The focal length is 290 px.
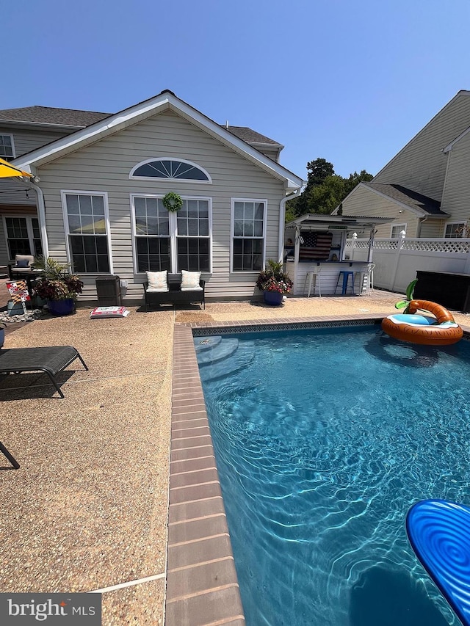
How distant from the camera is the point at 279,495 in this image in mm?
2711

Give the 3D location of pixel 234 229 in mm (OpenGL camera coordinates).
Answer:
(-11, 2425, -8461)

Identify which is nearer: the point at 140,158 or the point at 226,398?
the point at 226,398

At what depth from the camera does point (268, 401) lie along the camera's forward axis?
13.9 ft

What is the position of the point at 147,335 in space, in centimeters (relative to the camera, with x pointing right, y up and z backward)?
(-168, -44, -563)

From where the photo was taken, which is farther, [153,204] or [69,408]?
[153,204]

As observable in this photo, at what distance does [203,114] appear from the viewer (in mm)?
7453

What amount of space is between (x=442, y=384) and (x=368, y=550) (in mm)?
3557

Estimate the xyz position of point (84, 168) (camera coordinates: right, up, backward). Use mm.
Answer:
(-3771, 3633, -7336)

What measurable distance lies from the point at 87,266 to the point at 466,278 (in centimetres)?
1033

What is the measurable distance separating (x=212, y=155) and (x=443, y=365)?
290 inches

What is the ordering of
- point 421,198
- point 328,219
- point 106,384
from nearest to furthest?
point 106,384
point 328,219
point 421,198

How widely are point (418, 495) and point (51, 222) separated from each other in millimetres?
8841

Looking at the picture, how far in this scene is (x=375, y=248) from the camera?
12633 mm

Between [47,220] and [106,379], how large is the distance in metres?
5.65

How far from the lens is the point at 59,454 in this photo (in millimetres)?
2432

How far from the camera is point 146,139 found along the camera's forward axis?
7531 millimetres

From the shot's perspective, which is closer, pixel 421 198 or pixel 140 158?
pixel 140 158

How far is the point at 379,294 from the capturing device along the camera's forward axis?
10852 millimetres

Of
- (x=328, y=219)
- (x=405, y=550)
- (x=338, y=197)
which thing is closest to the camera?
(x=405, y=550)

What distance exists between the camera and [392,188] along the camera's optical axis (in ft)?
54.1

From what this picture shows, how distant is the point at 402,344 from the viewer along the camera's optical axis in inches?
248

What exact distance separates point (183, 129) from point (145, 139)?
1017mm
